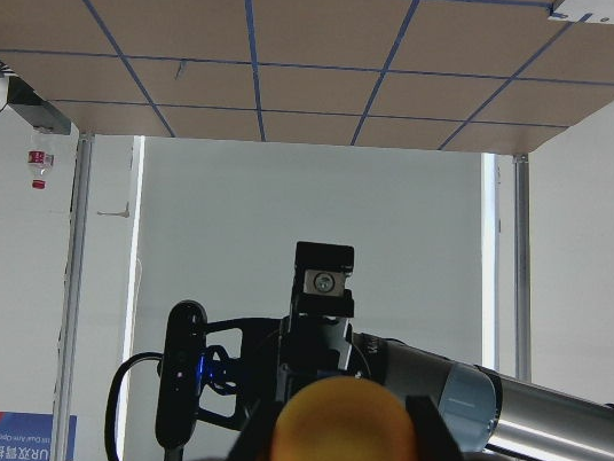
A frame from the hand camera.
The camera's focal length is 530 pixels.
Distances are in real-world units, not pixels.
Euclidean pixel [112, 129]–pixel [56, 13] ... 57 centimetres.
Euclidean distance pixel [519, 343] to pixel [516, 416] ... 99 centimetres.
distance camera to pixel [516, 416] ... 48 centimetres.
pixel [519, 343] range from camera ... 140 centimetres.
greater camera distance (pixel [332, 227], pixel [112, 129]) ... Pixel [332, 227].
